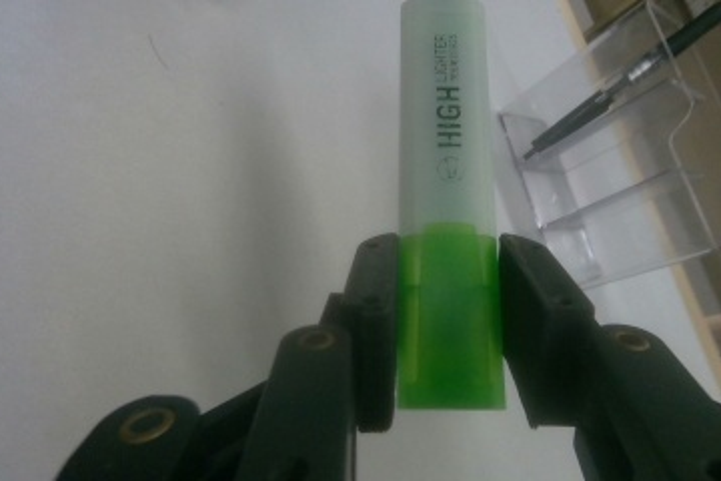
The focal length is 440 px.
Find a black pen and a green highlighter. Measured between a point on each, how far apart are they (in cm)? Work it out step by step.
Black pen: pixel (697, 27), depth ≈ 24.0 cm
Green highlighter: pixel (449, 327), depth ≈ 8.1 cm
Gap in the image plane ≈ 20.4 cm
Depth gap = 24.0 - 8.1 = 15.9 cm
Distance = sqrt(gap in the image plane^2 + depth gap^2) = sqrt(20.4^2 + 15.9^2) = 25.9 cm
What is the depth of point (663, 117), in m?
0.211
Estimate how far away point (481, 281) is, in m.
0.084
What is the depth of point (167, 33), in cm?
16.2
